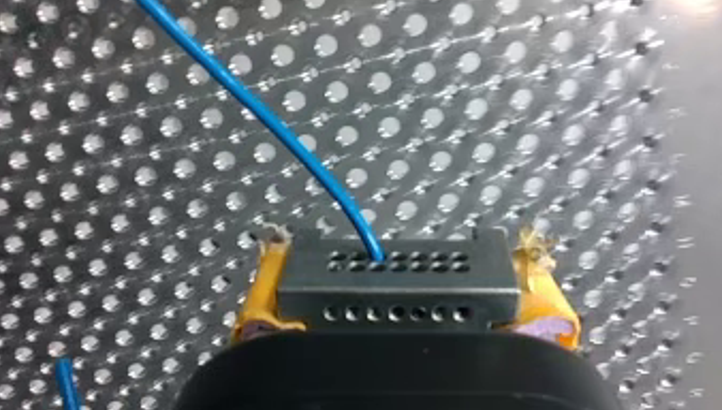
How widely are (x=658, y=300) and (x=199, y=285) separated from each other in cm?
23.6

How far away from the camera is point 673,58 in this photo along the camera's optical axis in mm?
293

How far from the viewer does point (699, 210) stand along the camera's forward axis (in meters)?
0.309

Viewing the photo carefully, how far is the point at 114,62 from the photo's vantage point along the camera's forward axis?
30.5 centimetres

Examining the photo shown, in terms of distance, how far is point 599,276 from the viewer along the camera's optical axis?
0.325 meters

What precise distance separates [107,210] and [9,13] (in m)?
0.098

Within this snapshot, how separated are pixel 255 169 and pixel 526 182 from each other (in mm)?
130

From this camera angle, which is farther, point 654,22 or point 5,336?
point 5,336

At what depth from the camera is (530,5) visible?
0.929ft

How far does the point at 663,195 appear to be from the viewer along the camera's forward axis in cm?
31.0

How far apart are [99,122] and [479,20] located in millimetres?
182

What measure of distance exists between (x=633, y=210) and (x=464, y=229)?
8.5 centimetres

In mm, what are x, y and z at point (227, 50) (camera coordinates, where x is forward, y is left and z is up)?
(297, 59, 69)

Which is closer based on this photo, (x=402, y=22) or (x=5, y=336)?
(x=402, y=22)

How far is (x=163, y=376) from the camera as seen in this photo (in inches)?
13.69

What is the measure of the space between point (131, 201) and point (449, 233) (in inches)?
6.18

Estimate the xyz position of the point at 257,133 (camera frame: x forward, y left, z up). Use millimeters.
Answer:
(305, 48, 33)

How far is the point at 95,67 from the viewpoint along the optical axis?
30.7 centimetres

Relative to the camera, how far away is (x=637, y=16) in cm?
29.0

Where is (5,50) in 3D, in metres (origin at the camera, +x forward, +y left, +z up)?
(0.316, 0.165, 0.072)
